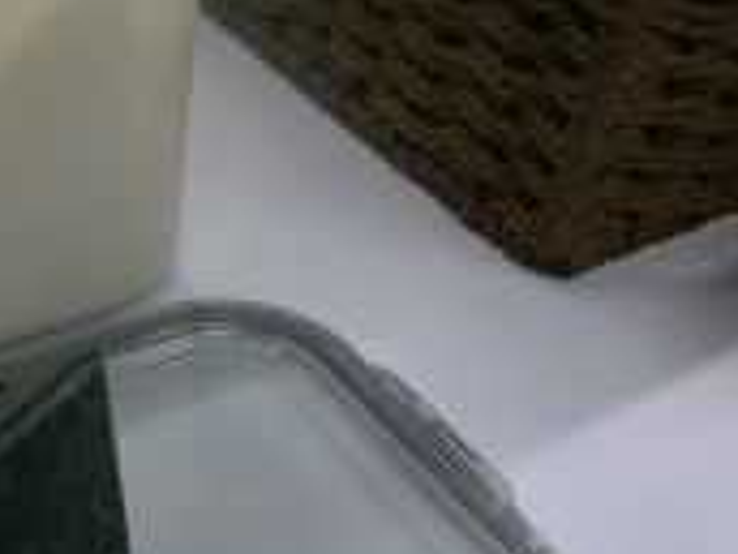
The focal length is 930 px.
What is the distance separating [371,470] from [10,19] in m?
0.095

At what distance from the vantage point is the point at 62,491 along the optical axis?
0.082 m

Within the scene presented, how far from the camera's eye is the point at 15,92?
6.23 inches

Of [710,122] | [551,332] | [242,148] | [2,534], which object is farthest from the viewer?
[242,148]

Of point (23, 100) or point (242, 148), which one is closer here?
point (23, 100)

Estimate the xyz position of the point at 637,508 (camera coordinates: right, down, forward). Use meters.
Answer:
(0.053, 0.046, 0.176)

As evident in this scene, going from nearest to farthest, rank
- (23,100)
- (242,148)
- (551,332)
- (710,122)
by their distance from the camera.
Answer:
1. (23,100)
2. (551,332)
3. (710,122)
4. (242,148)

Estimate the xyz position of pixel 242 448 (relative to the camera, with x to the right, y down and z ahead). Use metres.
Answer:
(-0.023, 0.032, 0.176)

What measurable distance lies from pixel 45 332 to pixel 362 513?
74 mm

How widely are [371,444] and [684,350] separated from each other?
0.284 feet

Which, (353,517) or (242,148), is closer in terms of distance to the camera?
(353,517)

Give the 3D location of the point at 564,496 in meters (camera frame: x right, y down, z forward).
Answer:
(0.038, 0.043, 0.177)

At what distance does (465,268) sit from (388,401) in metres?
0.055

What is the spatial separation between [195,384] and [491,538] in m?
0.066

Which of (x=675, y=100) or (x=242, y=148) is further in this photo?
(x=242, y=148)

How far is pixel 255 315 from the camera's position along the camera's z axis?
204 mm

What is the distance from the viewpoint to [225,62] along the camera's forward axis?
30.6cm

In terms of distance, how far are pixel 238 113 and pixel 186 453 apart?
13.3cm

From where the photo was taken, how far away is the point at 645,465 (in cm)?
18.6

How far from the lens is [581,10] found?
0.203 meters

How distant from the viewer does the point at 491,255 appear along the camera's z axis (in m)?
0.239

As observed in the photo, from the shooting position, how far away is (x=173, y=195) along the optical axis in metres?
0.196

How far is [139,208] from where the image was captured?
189 millimetres
